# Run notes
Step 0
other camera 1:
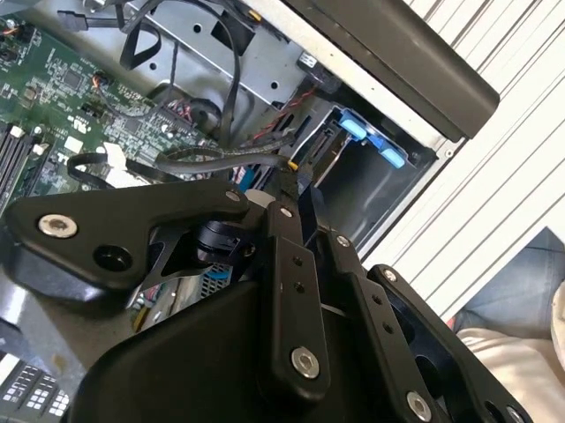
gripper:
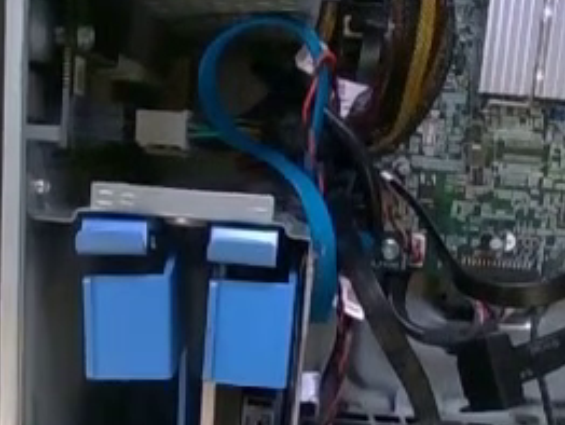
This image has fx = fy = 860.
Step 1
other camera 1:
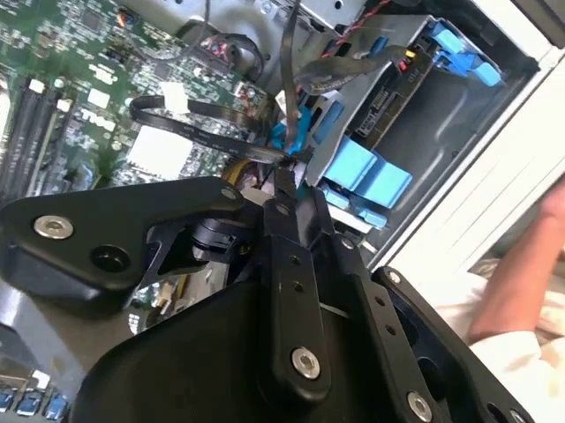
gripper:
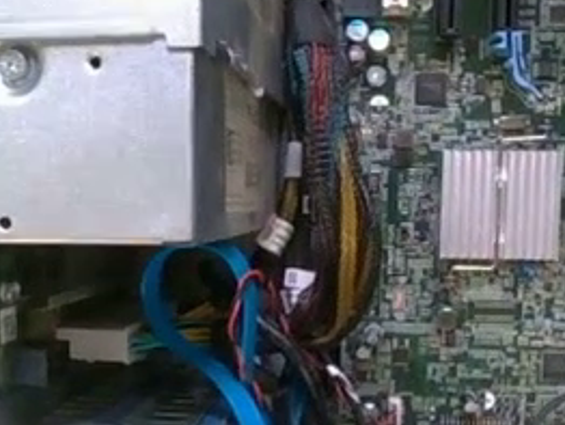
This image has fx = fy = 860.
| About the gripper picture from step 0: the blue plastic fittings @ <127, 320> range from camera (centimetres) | 20.8 |
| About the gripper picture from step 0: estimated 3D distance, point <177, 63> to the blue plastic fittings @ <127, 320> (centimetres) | 9.9 |
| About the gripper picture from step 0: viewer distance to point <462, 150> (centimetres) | 33.8 |
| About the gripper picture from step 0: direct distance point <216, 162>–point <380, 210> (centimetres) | 5.3 |
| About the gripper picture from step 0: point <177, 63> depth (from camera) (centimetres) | 27.5 |
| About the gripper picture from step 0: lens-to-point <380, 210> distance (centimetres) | 26.8 |
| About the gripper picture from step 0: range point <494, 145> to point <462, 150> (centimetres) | 1.2 |
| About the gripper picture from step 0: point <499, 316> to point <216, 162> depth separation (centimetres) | 6.3 |
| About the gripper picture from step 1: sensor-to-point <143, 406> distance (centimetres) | 24.6 |
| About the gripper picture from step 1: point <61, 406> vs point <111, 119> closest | point <111, 119> |
